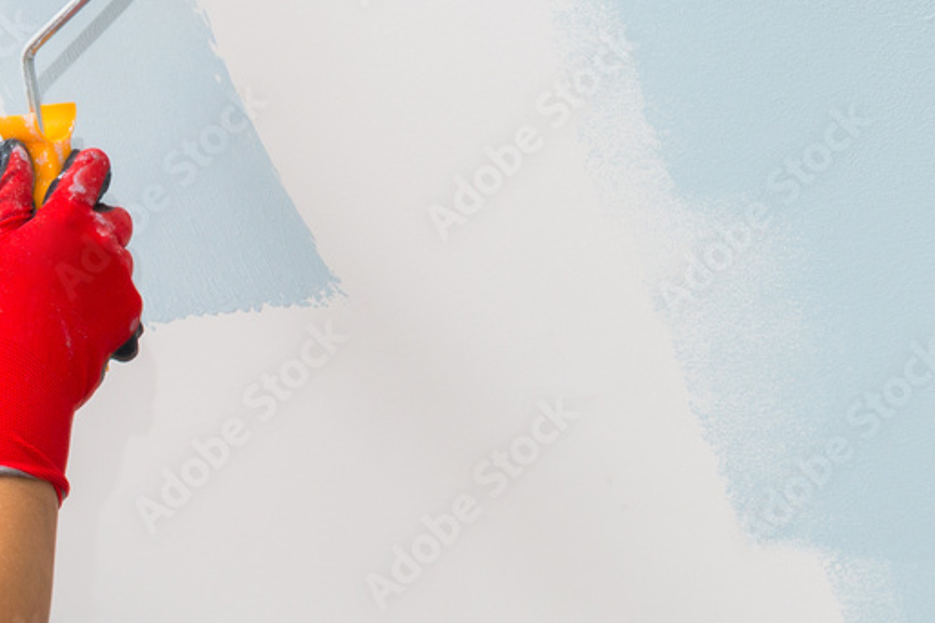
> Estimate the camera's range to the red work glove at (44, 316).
Approximately 730 millimeters.
